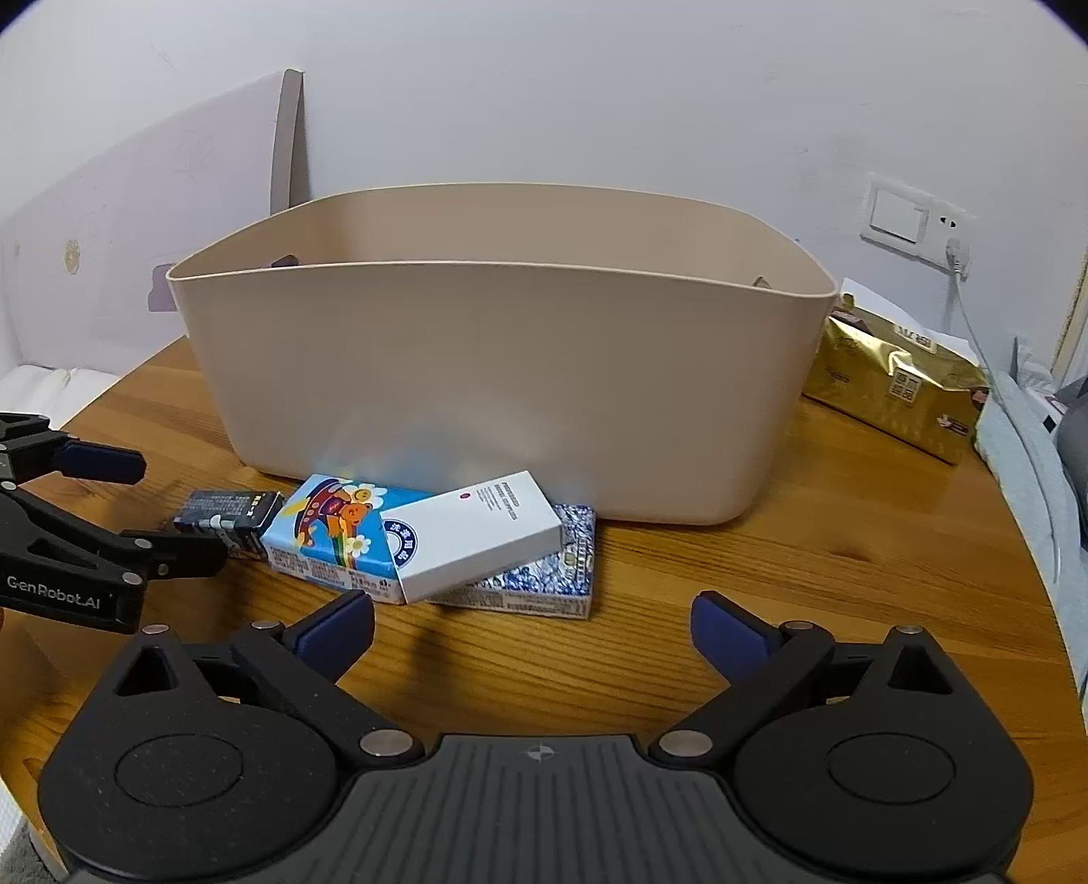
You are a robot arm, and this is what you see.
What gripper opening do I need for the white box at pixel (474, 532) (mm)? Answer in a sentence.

The white box at pixel (474, 532) is approximately 33 millimeters in width.

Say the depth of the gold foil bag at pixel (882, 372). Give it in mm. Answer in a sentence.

The gold foil bag at pixel (882, 372) appears at a camera distance of 275 millimeters.

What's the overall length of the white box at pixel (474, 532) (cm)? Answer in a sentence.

A ruler laid along the white box at pixel (474, 532) would read about 5.8 centimeters.

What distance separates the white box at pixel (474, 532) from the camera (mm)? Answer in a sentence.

Along the camera's viewing axis, the white box at pixel (474, 532) is 171 millimeters out.

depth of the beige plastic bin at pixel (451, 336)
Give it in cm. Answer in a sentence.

The beige plastic bin at pixel (451, 336) lies at roughly 15.9 centimeters from the camera.

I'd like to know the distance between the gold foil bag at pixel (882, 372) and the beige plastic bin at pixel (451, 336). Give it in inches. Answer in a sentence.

Taking depth into account, the gold foil bag at pixel (882, 372) and the beige plastic bin at pixel (451, 336) are 11.0 inches apart.

